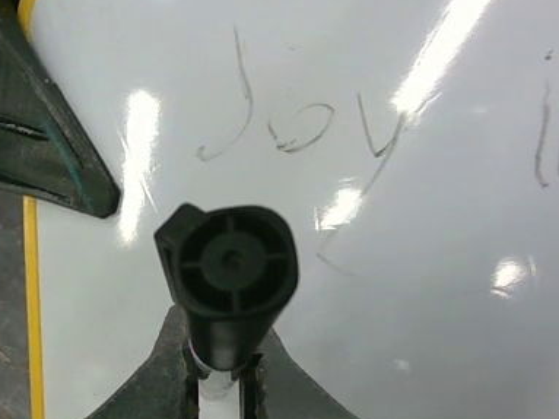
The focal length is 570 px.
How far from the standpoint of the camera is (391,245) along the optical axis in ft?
0.61

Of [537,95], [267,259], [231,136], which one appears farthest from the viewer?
[231,136]

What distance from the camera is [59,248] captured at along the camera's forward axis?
0.22 meters

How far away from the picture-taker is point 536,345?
0.18m

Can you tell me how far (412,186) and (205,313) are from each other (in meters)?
0.13

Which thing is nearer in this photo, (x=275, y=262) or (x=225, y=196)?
(x=275, y=262)

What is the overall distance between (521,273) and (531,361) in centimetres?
2.8

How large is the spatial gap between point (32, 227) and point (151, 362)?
0.460ft

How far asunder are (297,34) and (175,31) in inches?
1.68

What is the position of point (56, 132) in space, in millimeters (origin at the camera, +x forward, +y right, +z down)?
(204, -81, -28)

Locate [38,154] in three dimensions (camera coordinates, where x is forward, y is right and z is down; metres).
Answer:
(0.209, -0.090, -0.021)

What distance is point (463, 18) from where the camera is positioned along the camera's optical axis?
6.93 inches

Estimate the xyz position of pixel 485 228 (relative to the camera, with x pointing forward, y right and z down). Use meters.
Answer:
(0.179, 0.062, 0.006)

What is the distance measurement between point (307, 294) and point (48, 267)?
10.5 centimetres

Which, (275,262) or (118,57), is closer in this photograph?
(275,262)

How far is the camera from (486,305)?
0.18 m

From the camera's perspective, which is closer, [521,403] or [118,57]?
[521,403]

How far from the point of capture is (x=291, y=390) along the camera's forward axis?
0.09m

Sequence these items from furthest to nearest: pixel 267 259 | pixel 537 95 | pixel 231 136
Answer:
pixel 231 136 → pixel 537 95 → pixel 267 259

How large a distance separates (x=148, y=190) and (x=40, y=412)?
10.9 centimetres

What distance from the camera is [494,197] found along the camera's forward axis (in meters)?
0.18

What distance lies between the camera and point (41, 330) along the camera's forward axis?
0.22m

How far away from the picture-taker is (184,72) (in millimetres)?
199
